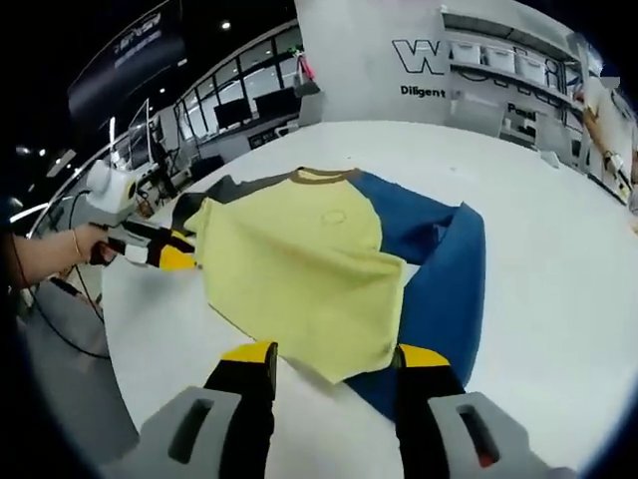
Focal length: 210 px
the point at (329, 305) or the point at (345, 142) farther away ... The point at (345, 142).
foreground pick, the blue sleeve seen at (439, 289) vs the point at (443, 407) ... The point at (443, 407).
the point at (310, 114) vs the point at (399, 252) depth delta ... 66 inches.
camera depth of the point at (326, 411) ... 4 inches.
